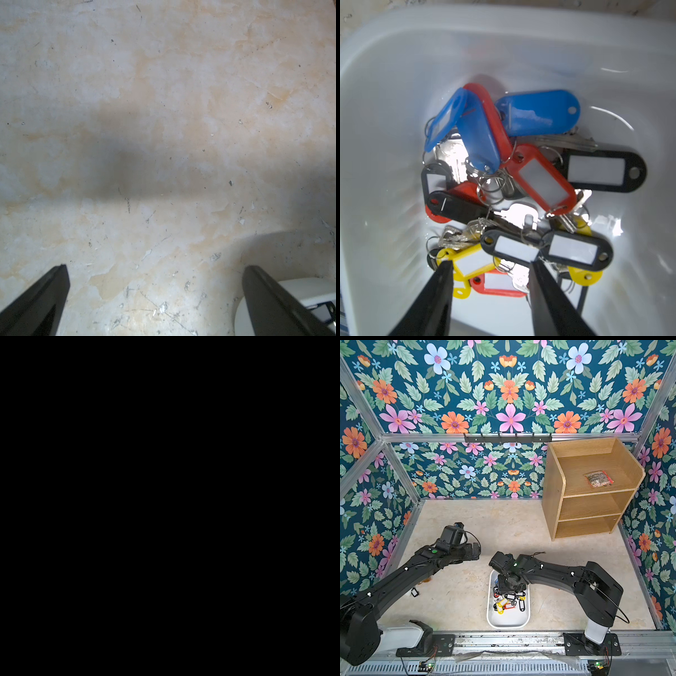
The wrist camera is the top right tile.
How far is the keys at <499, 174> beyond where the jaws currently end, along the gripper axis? 0.040 meters
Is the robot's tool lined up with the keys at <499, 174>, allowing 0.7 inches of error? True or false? false
